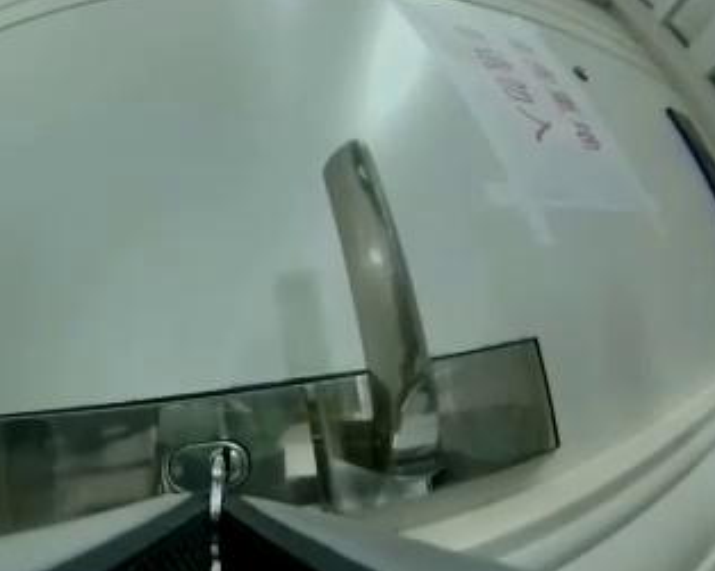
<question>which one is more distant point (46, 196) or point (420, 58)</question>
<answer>point (420, 58)</answer>
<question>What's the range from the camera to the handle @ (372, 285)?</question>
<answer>approx. 13.3 cm</answer>
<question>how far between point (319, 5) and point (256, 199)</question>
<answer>approx. 27.3 cm</answer>
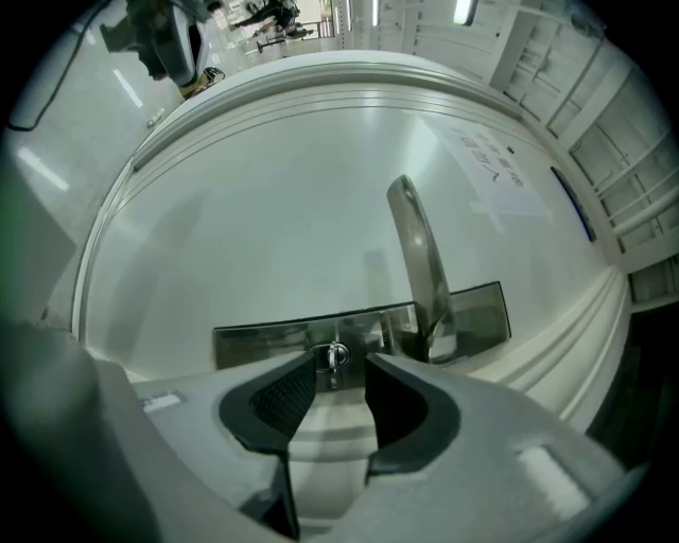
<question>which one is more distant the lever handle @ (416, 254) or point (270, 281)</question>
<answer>point (270, 281)</answer>
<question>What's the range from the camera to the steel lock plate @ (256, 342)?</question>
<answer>approx. 13.5 cm</answer>
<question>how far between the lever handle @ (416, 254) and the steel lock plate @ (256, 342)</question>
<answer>approx. 15.6 cm</answer>
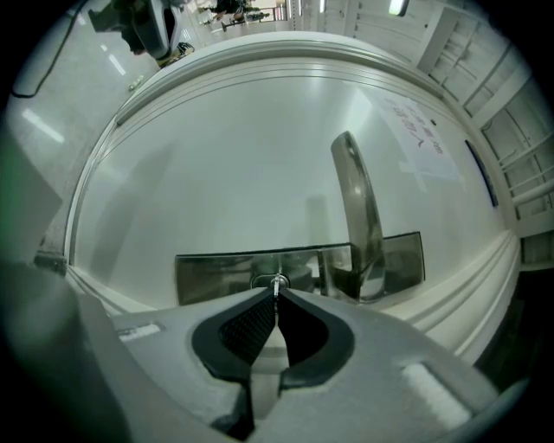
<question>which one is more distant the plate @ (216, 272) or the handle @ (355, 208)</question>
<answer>the plate</answer>
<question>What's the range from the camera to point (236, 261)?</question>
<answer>approx. 13.3 cm</answer>
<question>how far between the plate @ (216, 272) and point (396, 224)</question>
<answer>approx. 22.6 cm</answer>
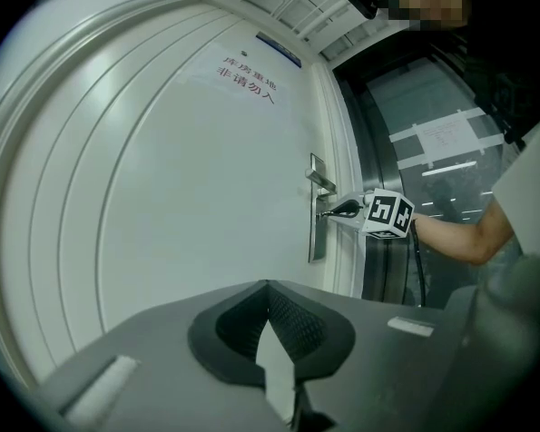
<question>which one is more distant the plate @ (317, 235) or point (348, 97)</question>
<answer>point (348, 97)</answer>
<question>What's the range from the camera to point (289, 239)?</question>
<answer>approx. 31.9 cm</answer>
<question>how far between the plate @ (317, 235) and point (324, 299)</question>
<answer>approx. 31.5 cm</answer>
